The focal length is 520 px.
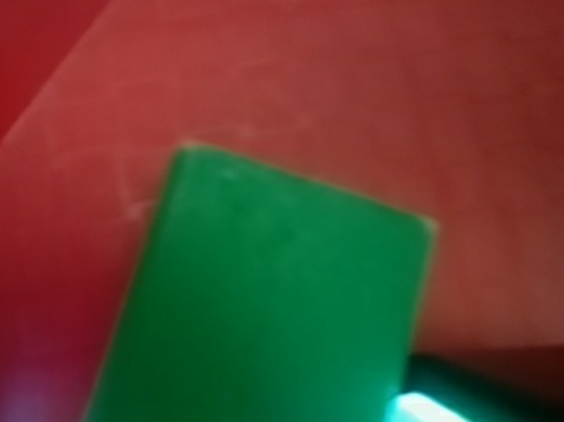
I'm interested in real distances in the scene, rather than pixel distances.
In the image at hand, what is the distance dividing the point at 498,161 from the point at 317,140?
0.035 metres

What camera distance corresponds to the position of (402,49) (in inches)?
4.12

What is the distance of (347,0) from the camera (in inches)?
4.10

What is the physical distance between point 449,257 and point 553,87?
42 mm

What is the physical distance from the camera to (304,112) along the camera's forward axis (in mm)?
98

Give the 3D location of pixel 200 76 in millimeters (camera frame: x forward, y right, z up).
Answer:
(92, -14, 24)

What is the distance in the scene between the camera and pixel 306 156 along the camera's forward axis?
0.318 ft

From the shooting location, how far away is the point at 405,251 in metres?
0.086

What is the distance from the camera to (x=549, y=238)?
10.4 cm

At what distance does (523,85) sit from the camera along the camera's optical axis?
0.109 meters

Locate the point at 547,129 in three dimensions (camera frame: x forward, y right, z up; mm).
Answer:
(108, 51, 16)

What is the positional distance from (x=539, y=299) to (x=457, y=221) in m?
0.021

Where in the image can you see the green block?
[254,389]

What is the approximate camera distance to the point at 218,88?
0.093m
